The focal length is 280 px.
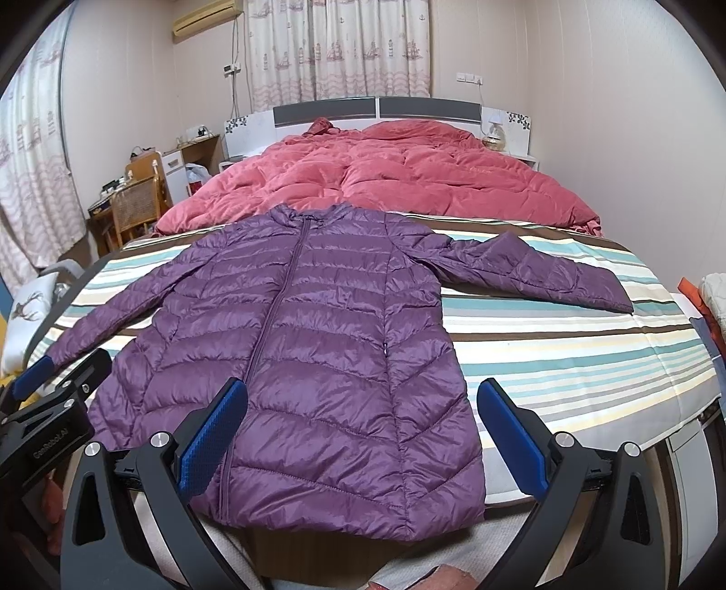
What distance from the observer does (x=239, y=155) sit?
2215 mm

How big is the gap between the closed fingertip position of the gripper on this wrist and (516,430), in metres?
0.073

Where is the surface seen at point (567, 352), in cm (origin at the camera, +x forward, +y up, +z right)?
(28.4, -6.3, 26.4)

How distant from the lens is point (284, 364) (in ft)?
0.844

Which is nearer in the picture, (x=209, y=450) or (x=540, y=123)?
(x=209, y=450)

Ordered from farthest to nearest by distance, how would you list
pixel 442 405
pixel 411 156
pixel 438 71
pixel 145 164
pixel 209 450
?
pixel 438 71 > pixel 145 164 > pixel 411 156 > pixel 442 405 > pixel 209 450

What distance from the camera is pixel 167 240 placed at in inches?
24.57

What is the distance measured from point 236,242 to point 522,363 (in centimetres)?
51.7

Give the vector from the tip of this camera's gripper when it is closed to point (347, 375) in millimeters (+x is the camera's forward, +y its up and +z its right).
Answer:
(121, -28, -14)

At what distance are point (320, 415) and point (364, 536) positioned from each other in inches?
4.26

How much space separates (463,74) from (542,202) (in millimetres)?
1964

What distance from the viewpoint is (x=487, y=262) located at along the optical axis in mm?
387

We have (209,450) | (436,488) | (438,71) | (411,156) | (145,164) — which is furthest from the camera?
(438,71)

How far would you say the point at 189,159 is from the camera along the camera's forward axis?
6.472 feet

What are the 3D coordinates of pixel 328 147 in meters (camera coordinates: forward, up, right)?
(1.428, 0.906, -0.192)

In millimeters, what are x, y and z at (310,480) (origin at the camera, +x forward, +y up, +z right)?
(182, -136, -40)

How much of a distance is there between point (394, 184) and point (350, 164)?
0.935ft

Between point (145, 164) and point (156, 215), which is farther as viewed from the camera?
point (145, 164)

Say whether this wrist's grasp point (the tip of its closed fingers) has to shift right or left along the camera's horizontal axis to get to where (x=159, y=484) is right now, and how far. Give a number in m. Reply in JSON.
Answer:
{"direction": "left", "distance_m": 0.054}

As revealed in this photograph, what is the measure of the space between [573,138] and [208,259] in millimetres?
2291

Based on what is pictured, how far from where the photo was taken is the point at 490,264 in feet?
1.263

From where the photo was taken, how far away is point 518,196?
2.676ft

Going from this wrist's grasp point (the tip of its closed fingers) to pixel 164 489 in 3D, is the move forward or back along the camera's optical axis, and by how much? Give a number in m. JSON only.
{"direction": "back", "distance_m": 0.084}

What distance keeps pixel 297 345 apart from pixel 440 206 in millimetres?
631

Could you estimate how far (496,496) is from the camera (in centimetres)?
17.7

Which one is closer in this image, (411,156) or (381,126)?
(411,156)

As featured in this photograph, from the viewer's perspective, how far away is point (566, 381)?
0.250 m
